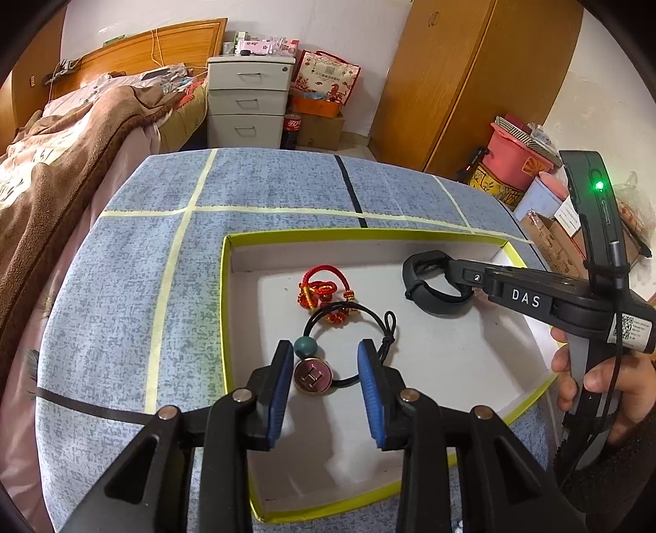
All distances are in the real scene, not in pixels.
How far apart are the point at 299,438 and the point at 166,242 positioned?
16.3 centimetres

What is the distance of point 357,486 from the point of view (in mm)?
97

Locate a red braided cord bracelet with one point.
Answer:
(322, 291)

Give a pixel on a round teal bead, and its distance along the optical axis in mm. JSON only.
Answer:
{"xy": [306, 347], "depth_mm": 131}

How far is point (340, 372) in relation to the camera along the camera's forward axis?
137 mm

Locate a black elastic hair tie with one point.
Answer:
[349,320]

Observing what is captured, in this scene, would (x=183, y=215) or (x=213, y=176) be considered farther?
(x=213, y=176)

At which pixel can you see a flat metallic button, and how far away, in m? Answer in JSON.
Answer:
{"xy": [313, 376], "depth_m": 0.124}

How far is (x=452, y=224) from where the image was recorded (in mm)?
263

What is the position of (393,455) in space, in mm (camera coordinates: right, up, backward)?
(38, -95, -111)

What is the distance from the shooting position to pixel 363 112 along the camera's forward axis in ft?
4.619

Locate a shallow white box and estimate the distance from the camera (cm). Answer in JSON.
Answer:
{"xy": [447, 371], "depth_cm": 14.9}

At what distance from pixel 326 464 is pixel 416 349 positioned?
92 millimetres

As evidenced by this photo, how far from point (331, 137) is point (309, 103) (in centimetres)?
27.3

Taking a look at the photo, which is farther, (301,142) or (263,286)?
(301,142)

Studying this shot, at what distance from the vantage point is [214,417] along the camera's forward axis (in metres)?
0.064

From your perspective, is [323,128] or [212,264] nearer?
[212,264]

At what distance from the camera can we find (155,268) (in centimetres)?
14.9

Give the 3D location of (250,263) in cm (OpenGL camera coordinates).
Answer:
(-4.8, 1.2, -15.9)

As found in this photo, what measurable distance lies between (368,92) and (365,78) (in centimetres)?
10.2

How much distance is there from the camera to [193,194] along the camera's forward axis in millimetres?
203

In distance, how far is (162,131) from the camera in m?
0.590
